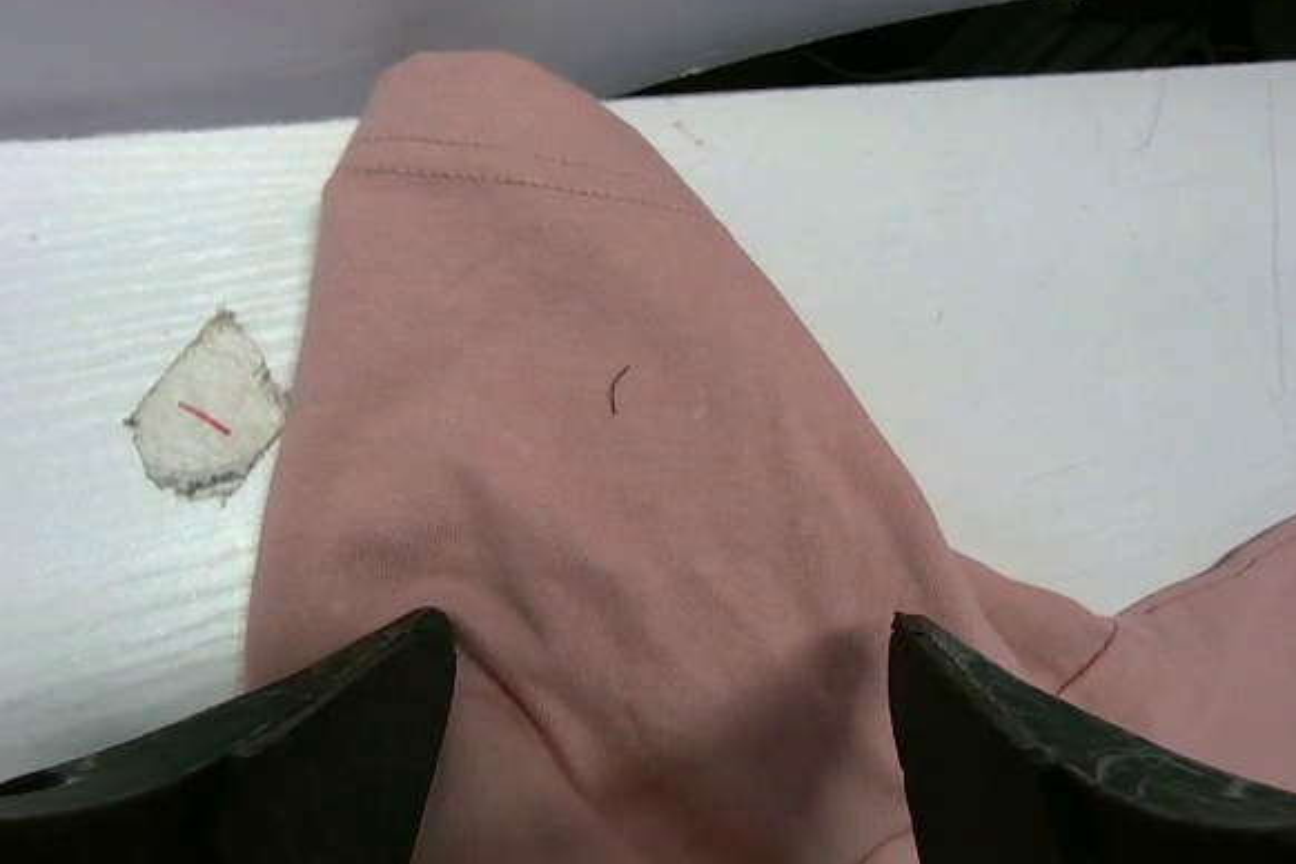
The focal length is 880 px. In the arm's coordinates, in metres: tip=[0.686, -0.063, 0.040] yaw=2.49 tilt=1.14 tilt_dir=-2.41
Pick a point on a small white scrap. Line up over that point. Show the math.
Small white scrap: pixel (205, 424)
Going straight down, the gripper lands at: (652, 635)
Error right in the image ≈ -0.075 m
Error up in the image ≈ 0.033 m
Image right, in the arm's axes = (cos(yaw), sin(yaw)) = (cos(2.49), sin(2.49)) = (-0.795, 0.606)
Image up, in the arm's axes = (-sin(yaw), cos(yaw)) = (-0.606, -0.795)
Move = error right × image right + error up × image up = -0.075 × (-0.795, 0.606) + 0.033 × (-0.606, -0.795) = (0.040, -0.072) m
Goal = tip + move = (0.686, -0.063) + (0.040, -0.072) = (0.726, -0.135) m
Length of the move = √(0.040² + (-0.072)²) = 0.082 m
Lined up before the move (within 0.02 m)? 0.082 ≥ 0.02, so no
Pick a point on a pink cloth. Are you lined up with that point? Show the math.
Pink cloth: pixel (671, 557)
Going straight down, the gripper lands at: (652, 635)
Error right in the image ≈ 0.004 m
Error up in the image ≈ 0.014 m
Image right, in the arm's axes = (cos(yaw), sin(yaw)) = (cos(2.49), sin(2.49)) = (-0.795, 0.606)
Image up, in the arm's axes = (-sin(yaw), cos(yaw)) = (-0.606, -0.795)
Move = error right × image right + error up × image up = 0.004 × (-0.795, 0.606) + 0.014 × (-0.606, -0.795) = (-0.012, -0.009) m
Goal = tip + move = (0.686, -0.063) + (-0.012, -0.009) = (0.674, -0.072) m
Length of the move = √((-0.012)² + (-0.009)²) = 0.015 m
Lined up (within 0.02 m)? 0.015 < 0.02, so yes
